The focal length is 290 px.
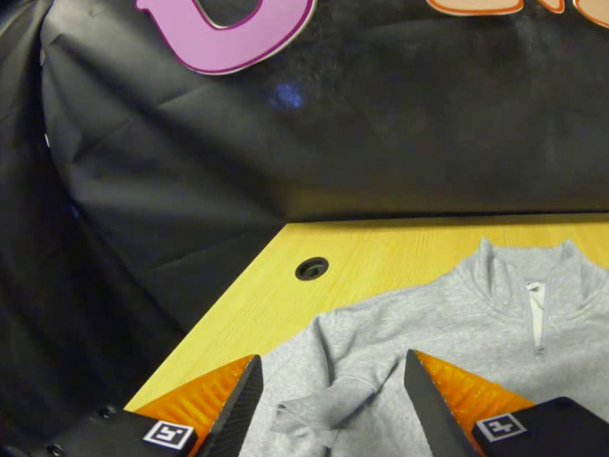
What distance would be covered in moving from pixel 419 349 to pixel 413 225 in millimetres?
267

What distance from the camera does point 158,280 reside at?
0.624 meters

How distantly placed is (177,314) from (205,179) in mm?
437

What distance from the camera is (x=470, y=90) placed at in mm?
268

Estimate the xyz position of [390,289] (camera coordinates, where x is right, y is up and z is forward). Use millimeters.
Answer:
(111, -90, 353)

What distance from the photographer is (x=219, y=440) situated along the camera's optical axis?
0.231ft

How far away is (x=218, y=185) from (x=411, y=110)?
35.1 centimetres

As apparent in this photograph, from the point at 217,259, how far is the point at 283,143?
12.46 inches

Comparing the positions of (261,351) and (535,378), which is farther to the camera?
(261,351)

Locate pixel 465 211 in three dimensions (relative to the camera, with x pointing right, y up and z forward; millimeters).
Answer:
(250, 32, 400)

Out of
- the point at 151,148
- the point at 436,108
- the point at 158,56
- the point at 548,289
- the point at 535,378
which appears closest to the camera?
the point at 535,378

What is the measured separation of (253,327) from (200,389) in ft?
0.951

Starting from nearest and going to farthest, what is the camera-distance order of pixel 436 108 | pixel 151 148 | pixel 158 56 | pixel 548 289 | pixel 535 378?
pixel 535 378, pixel 548 289, pixel 436 108, pixel 158 56, pixel 151 148

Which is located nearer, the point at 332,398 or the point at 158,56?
the point at 332,398

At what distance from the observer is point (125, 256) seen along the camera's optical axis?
1.922 ft

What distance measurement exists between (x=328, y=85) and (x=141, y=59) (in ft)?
1.107

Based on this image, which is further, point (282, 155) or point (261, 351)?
point (282, 155)

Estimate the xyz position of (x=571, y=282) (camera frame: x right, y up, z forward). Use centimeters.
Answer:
(28.9, -6.4, 20.6)

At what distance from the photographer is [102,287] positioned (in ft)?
1.917

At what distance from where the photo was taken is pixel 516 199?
331mm

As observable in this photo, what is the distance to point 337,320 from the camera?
0.992 feet

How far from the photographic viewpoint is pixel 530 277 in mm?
259

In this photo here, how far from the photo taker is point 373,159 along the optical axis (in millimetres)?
391
